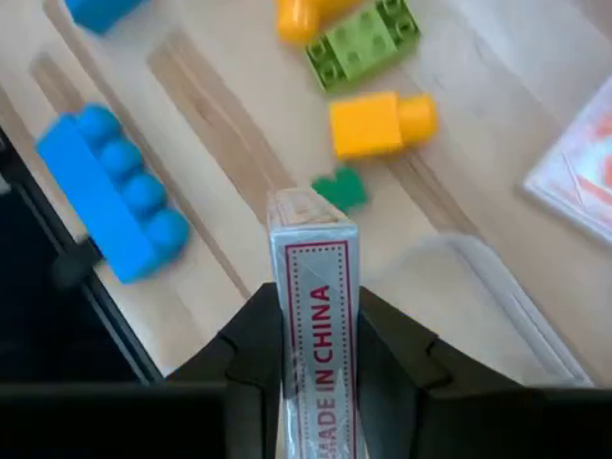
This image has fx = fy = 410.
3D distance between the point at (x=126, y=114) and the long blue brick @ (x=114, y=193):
7.0 cm
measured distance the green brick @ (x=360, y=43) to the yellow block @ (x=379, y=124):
5.1 cm
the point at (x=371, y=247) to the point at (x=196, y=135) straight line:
14.8 cm
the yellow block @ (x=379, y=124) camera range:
23.6 cm
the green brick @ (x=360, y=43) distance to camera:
24.4 cm
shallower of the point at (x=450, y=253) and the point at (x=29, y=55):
the point at (x=450, y=253)
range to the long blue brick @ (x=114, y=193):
28.2 cm
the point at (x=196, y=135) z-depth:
29.7 cm
